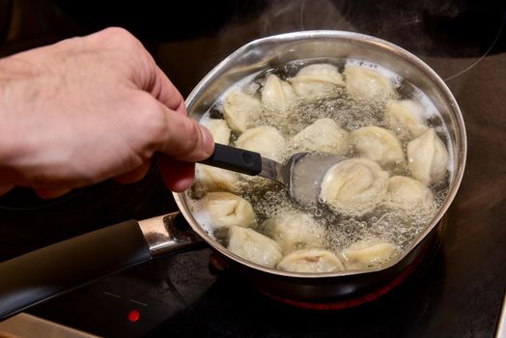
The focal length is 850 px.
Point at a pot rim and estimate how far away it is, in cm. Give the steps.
Pixel: (373, 44)
Edges: (184, 215), (448, 88)
Apparent size = √((448 - 184)² + (215 - 88)²) = 293 px
Real size ≈ 18.9 cm
Distance from the camera = focal length × real size / apparent size = 850 × 18.9 / 293 = 54.8 cm
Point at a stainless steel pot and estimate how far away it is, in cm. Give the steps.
Pixel: (327, 51)
Edges: (327, 297), (330, 31)
Apparent size = √((330 - 327)² + (297 - 31)²) = 266 px
Real size ≈ 17.5 cm
Distance from the camera = focal length × real size / apparent size = 850 × 17.5 / 266 = 55.9 cm
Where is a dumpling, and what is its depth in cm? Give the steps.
Pixel: (354, 186)
Edges: (320, 194), (387, 179)
Apparent size = √((387 - 320)² + (194 - 179)²) = 69 px
Real size ≈ 4.2 cm
Distance from the camera = focal length × real size / apparent size = 850 × 4.2 / 69 = 51.7 cm
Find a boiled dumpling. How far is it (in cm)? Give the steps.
Pixel: (311, 262)
Edges: (279, 262), (342, 263)
Apparent size = √((342 - 279)² + (263 - 262)²) = 63 px
Real size ≈ 3.7 cm
Distance from the camera = focal length × real size / apparent size = 850 × 3.7 / 63 = 49.9 cm
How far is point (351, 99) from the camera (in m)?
0.57
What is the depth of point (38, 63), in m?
0.43
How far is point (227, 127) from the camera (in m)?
0.57
